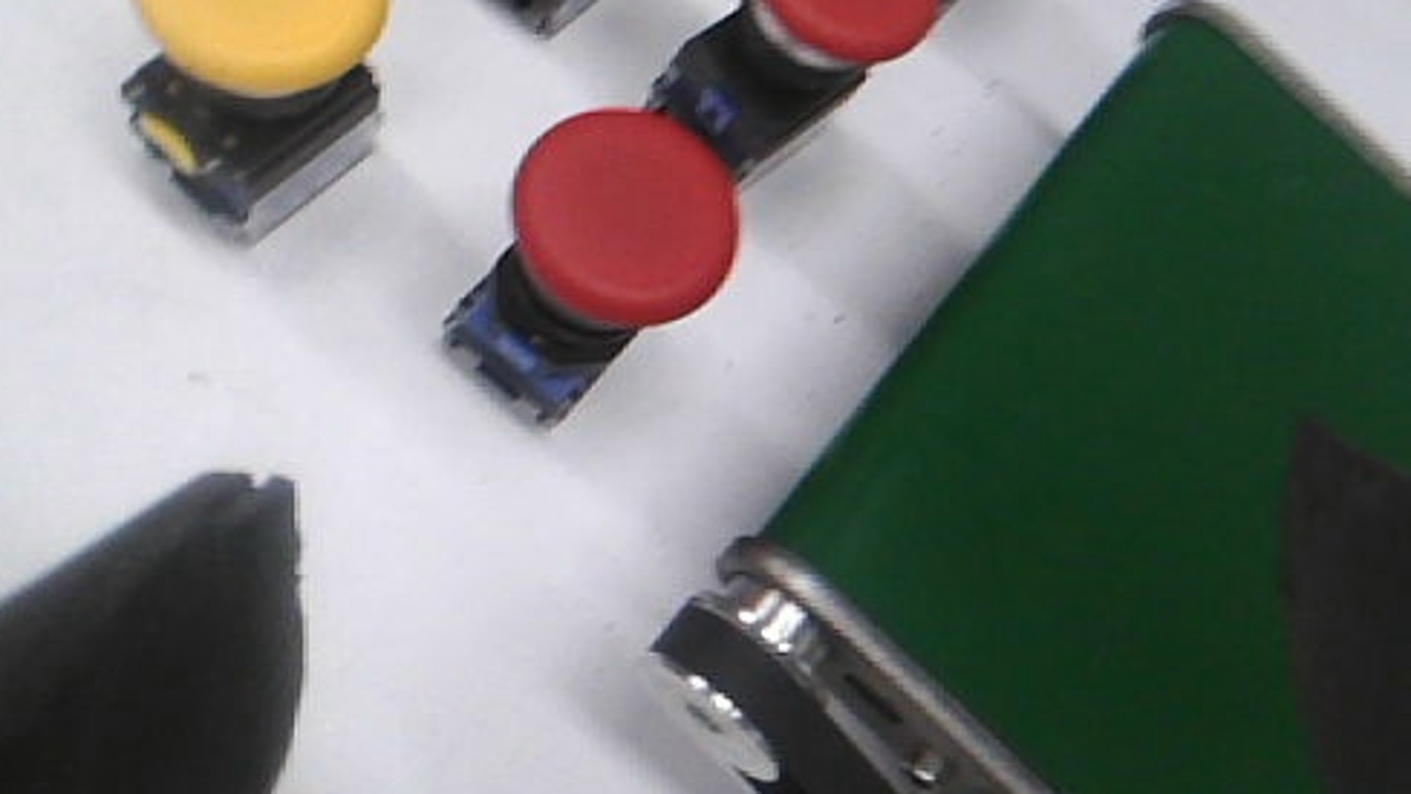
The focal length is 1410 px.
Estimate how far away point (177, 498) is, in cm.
8.9
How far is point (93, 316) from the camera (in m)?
0.265
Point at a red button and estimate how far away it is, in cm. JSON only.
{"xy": [624, 203], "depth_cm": 23.1}
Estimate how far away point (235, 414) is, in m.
0.268
